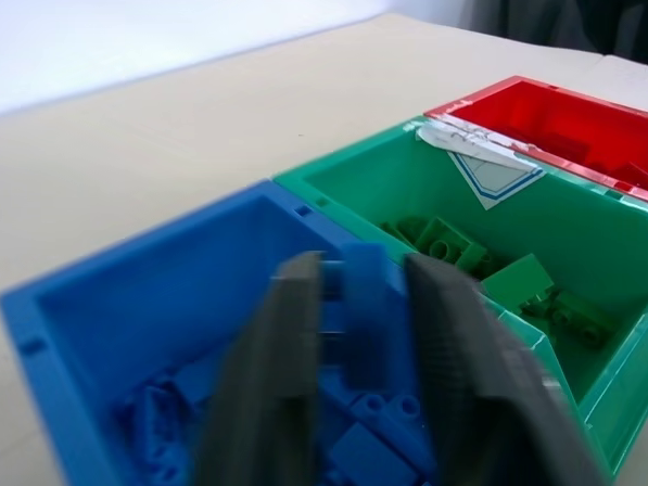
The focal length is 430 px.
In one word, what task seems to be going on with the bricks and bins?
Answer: Sorting
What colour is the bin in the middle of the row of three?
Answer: The middle bin is green.
What distance is there between pixel 532,197 and the small blue block at 355,305? Answer in inches. Leave out the unit.
Answer: 7.3
What distance separates pixel 573,302 from the camera? Answer in inches. Leave out the unit.
Answer: 9.2
Please report the distance between the lens and pixel 353,9. Answer in inches. Leave out the unit.
Answer: 28.0
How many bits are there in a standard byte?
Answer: Eight bits
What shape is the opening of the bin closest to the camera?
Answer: Its opening is roughly rectangular.
Of the two, pixel 532,197 and the small blue block at 355,305, which one is farther back?
Answer: pixel 532,197
